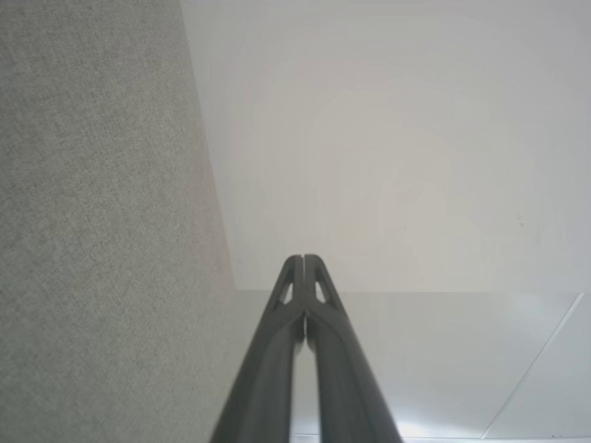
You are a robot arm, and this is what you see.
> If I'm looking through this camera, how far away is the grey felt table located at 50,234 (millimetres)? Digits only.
166
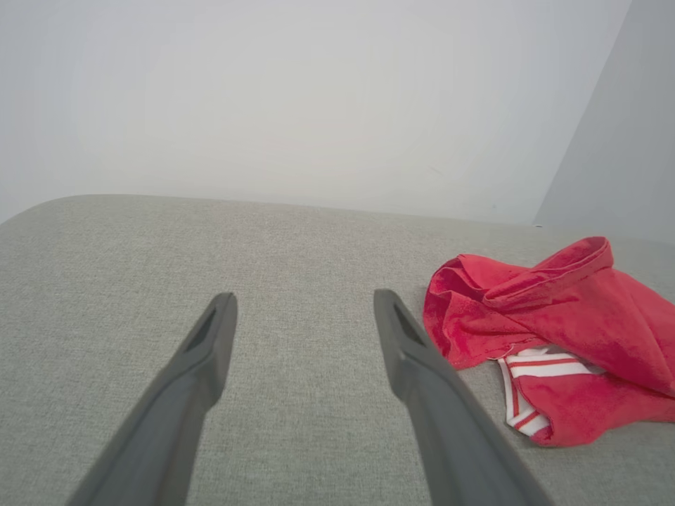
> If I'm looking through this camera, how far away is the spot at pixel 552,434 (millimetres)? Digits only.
232
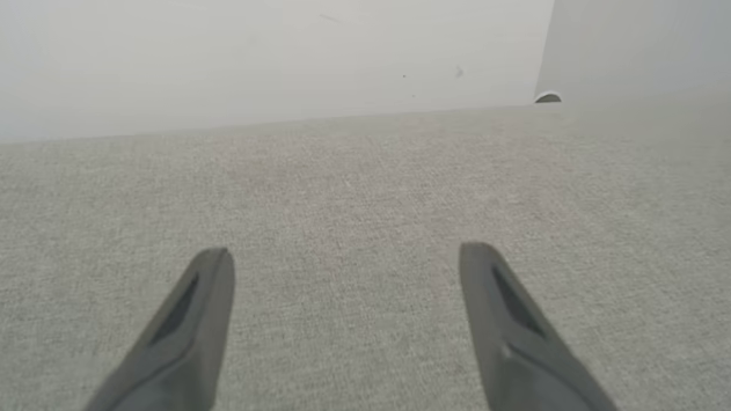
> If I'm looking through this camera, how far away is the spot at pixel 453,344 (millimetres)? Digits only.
217
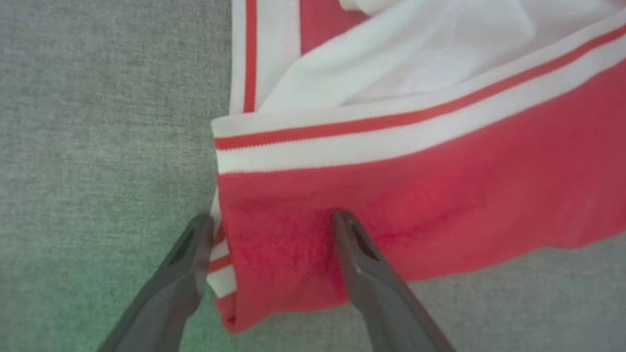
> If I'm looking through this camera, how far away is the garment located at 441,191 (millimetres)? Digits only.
126
